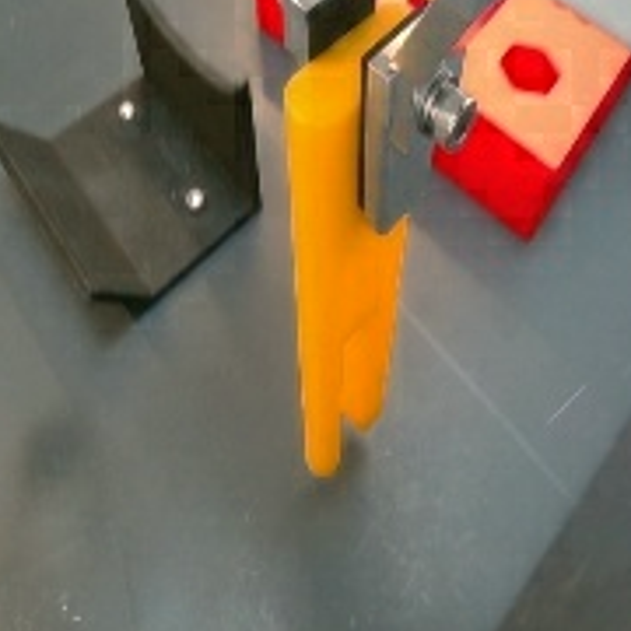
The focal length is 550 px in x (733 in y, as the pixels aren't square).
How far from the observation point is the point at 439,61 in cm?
11.3

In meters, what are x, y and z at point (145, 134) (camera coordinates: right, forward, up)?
(-0.108, 0.348, 0.087)

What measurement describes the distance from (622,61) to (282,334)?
0.773 ft

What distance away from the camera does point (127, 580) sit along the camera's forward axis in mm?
251

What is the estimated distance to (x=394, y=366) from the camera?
290 mm

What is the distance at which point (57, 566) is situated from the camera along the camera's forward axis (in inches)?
9.99

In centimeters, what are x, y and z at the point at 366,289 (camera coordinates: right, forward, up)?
(1.7, 18.1, 0.7)

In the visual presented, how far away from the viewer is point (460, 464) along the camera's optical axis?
269 mm

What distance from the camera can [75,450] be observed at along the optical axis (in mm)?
274

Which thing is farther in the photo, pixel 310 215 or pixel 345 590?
pixel 345 590

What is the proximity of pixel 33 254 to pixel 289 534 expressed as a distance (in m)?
0.19

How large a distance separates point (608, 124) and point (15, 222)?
384mm

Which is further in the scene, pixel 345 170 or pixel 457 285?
pixel 457 285

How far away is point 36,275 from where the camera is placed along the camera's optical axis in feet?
1.03

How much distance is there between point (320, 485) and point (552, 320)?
0.15m

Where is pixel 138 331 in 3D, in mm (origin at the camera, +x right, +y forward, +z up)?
(-95, 300, -6)

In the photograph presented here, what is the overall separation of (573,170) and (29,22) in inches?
15.41

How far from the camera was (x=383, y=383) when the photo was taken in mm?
234

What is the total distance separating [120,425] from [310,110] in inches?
7.63

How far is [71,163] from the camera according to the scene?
1.110 feet

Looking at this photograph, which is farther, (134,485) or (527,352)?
(527,352)

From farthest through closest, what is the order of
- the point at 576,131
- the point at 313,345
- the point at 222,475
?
the point at 576,131
the point at 222,475
the point at 313,345

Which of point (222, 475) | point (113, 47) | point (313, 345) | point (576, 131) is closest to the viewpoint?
point (313, 345)
